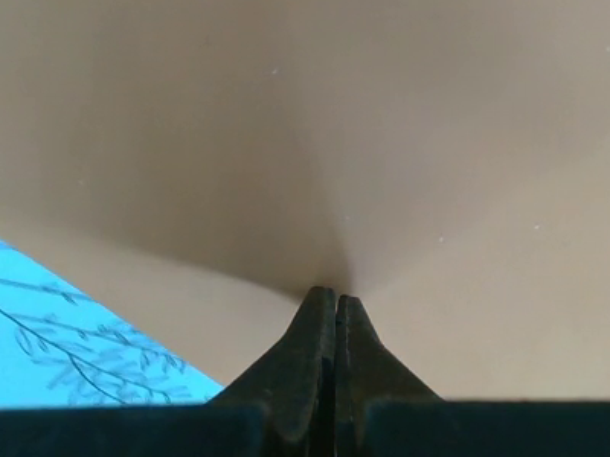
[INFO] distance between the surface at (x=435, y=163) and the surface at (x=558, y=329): 99 millimeters
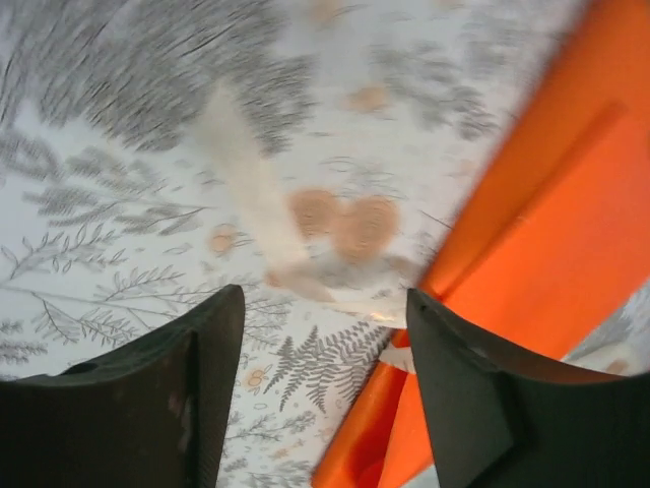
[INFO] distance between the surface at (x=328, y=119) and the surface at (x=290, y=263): 83 millimeters
